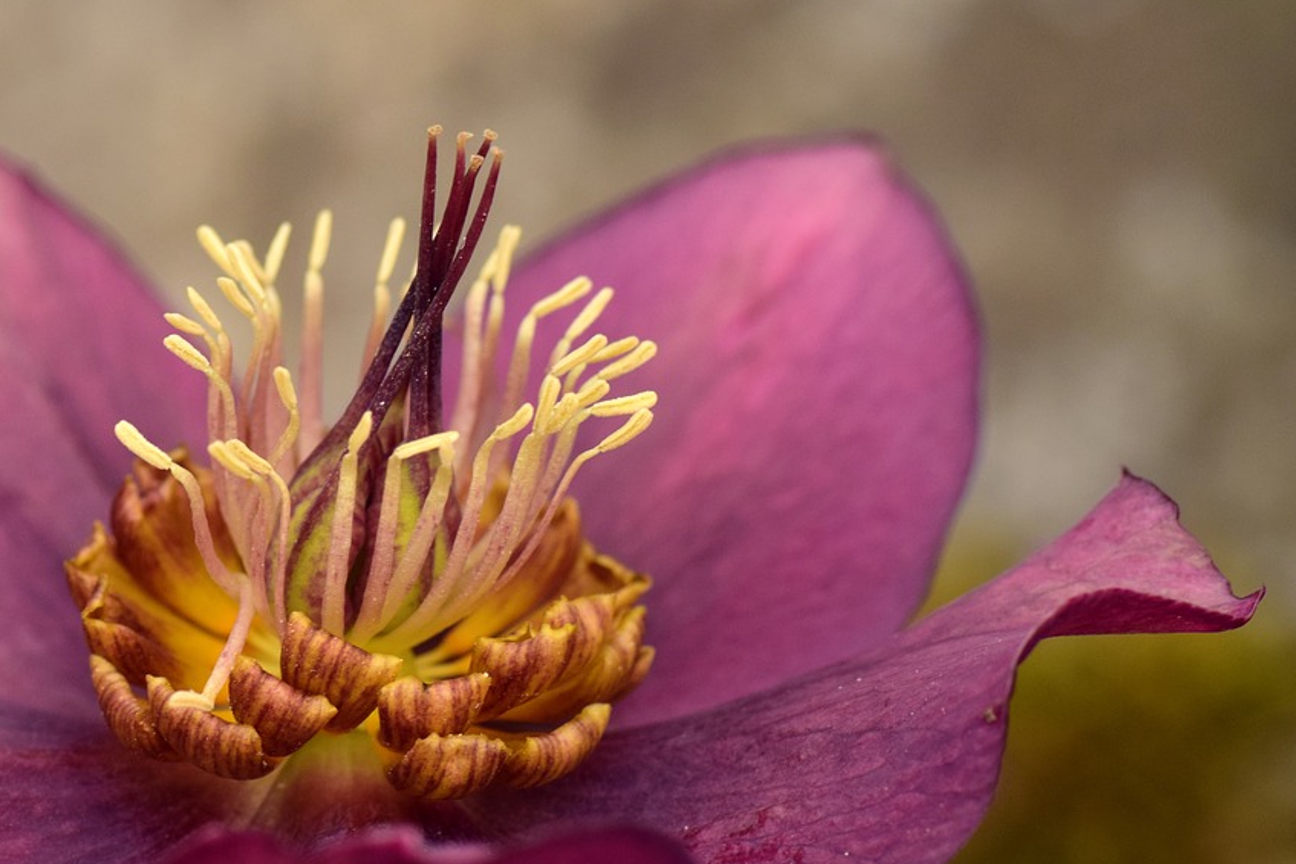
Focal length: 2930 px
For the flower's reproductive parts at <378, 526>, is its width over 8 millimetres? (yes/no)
Yes
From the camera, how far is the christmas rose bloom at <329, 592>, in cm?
The depth is 9.9 centimetres.
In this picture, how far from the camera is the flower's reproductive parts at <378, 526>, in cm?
Around 9.9 centimetres.
